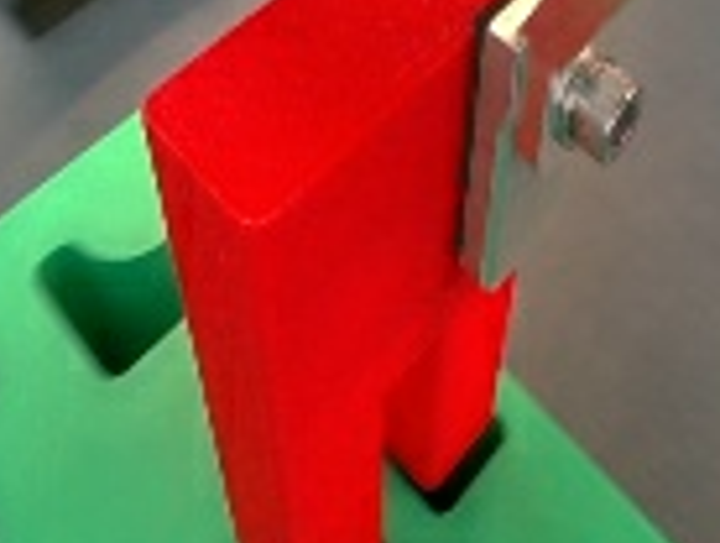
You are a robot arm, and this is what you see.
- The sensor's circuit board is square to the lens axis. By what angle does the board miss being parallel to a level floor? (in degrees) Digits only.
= 39
